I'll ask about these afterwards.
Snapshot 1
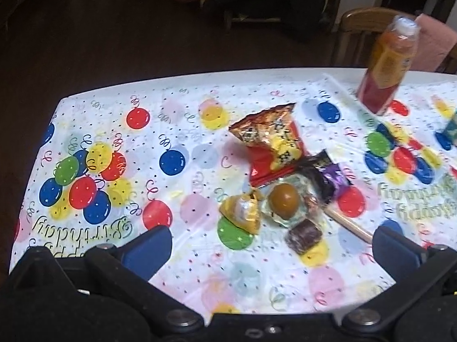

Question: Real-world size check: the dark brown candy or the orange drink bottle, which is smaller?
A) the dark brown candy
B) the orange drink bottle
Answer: A)

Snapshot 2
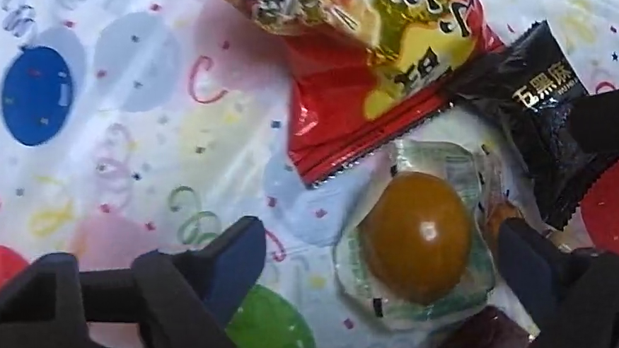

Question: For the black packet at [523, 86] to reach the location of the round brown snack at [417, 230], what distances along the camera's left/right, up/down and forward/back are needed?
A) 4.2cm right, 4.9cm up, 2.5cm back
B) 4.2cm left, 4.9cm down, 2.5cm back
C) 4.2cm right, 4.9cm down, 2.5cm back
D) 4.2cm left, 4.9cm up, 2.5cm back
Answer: B)

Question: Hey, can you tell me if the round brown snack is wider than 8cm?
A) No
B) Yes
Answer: A)

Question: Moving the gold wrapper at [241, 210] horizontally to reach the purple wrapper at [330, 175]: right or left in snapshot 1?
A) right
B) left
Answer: A)

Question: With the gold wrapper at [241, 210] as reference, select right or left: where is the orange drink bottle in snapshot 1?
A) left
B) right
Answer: B)

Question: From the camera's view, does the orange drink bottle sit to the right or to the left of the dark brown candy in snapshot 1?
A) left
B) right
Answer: B)

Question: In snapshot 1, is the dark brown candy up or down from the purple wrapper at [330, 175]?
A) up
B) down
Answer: B)

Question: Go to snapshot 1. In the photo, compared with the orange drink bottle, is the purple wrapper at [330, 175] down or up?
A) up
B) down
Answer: B)

